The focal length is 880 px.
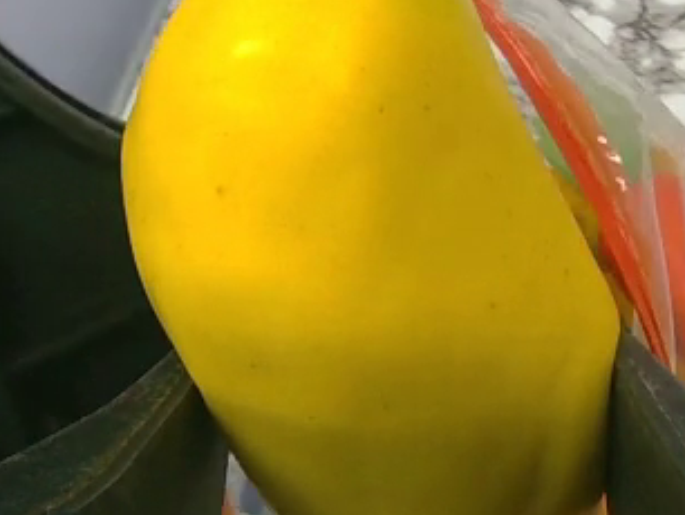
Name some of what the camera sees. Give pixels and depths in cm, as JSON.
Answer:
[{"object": "yellow mango", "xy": [377, 263], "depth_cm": 10.3}]

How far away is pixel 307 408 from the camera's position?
0.364 ft

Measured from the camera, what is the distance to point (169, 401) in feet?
0.384

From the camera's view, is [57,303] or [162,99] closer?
[162,99]

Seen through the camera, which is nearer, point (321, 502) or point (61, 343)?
point (321, 502)

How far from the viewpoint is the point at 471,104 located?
10.5cm

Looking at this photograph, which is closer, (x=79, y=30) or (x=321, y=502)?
(x=321, y=502)

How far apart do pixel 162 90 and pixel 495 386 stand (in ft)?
0.180

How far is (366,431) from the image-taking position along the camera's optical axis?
112 mm

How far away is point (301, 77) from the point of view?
9.8 cm

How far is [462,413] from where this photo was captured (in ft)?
0.369

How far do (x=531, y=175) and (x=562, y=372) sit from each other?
0.028 metres

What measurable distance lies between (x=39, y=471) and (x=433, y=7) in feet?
0.218

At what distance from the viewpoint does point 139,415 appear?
112 millimetres

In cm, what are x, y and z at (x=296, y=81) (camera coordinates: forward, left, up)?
(9.8, 0.5, 1.9)

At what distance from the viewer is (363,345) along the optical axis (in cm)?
10.6

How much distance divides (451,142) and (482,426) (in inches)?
1.49

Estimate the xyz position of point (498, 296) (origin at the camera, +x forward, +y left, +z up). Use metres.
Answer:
(0.110, -0.020, -0.005)
